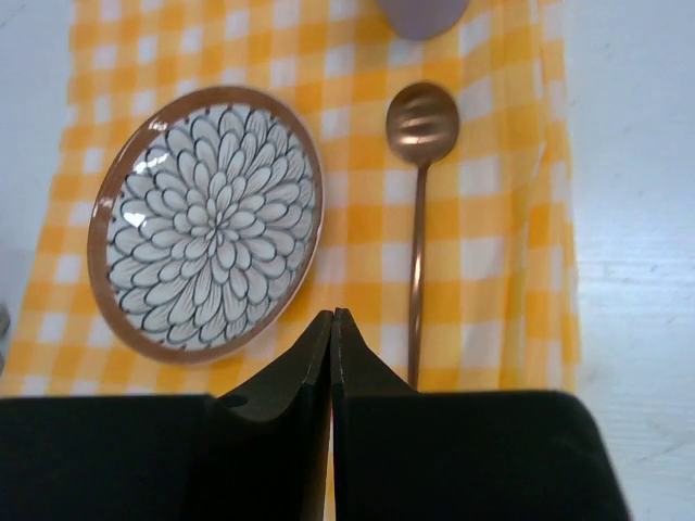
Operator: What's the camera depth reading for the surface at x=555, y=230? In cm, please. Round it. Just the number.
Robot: 24
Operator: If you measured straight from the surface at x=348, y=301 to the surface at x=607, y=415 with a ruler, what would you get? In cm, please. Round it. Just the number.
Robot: 16
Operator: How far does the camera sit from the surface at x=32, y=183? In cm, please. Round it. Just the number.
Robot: 44
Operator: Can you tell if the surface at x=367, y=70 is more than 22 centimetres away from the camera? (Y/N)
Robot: Y.
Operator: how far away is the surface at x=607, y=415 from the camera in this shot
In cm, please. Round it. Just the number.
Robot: 23
